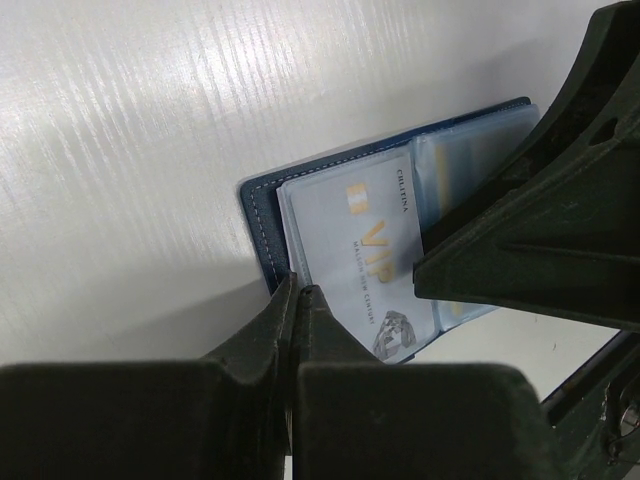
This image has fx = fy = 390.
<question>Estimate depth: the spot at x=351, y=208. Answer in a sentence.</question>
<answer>The spot at x=351, y=208 sits about 0.155 metres away.</answer>
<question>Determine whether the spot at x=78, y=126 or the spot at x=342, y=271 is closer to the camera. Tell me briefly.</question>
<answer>The spot at x=78, y=126, by the look of it.</answer>
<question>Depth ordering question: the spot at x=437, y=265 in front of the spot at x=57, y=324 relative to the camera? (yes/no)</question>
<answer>No.</answer>
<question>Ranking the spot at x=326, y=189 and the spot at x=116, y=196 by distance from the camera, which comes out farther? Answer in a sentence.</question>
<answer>The spot at x=326, y=189 is farther.</answer>
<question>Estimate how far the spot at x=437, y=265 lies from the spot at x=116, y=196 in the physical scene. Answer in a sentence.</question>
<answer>It's about 0.114 metres.</answer>
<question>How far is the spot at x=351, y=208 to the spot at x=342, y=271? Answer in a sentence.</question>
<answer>The distance is about 0.025 metres.</answer>
